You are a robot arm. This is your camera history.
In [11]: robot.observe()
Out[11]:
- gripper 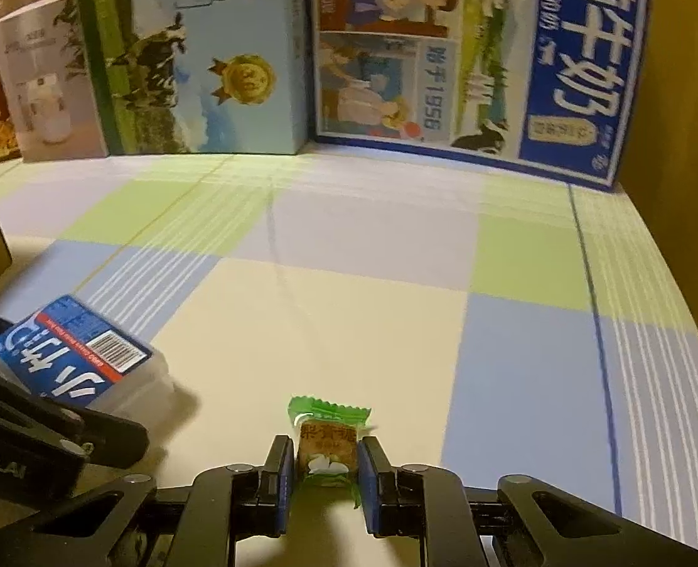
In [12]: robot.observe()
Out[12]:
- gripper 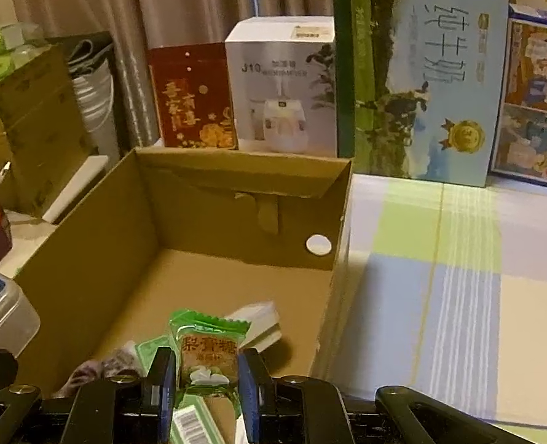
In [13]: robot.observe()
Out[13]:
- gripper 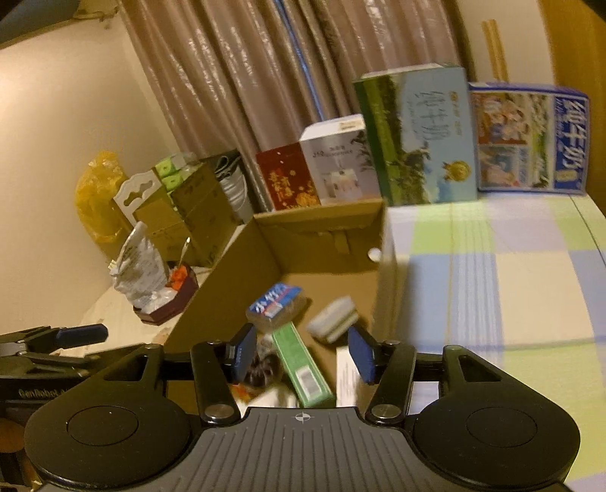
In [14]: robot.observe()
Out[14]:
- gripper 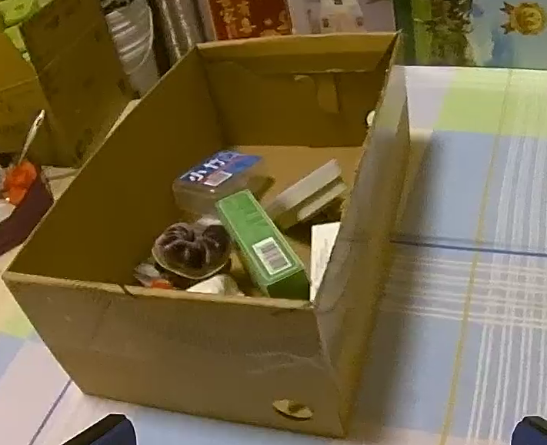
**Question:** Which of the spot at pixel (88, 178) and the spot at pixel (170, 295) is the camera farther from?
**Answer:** The spot at pixel (88, 178), it's more distant.

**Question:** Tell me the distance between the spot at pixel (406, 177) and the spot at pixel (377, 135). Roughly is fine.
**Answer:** About 17 cm.

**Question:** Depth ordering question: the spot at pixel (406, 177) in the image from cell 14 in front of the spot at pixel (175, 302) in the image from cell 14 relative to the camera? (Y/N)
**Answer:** N

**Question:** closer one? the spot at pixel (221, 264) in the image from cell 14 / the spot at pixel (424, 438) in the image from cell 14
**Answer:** The spot at pixel (424, 438) in the image from cell 14.

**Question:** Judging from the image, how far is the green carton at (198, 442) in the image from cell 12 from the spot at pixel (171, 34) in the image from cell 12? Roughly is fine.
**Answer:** My estimate is 152 cm.

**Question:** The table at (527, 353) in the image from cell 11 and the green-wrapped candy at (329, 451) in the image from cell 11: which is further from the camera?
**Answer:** The table is further.

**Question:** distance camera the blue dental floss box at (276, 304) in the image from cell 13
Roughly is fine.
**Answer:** The blue dental floss box at (276, 304) in the image from cell 13 sits about 40 cm away.

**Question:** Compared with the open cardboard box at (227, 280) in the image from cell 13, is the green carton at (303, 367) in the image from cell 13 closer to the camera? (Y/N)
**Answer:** Y

